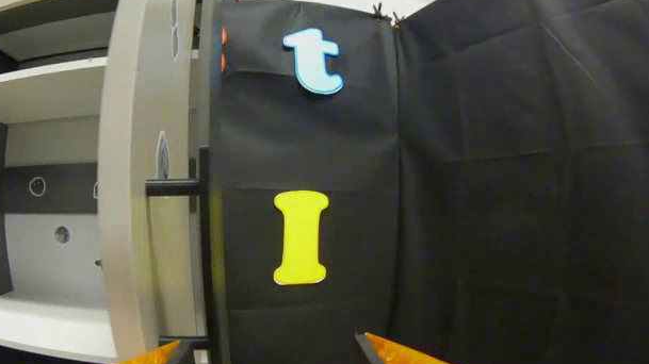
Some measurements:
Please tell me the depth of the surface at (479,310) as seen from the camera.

I'd say 785 mm.

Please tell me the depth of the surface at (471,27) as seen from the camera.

I'd say 862 mm.

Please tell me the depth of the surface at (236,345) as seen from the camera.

I'd say 883 mm.

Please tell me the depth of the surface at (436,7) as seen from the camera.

I'd say 995 mm.

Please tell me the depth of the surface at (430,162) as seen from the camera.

I'd say 1041 mm.

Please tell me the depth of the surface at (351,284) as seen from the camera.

I'd say 1038 mm.

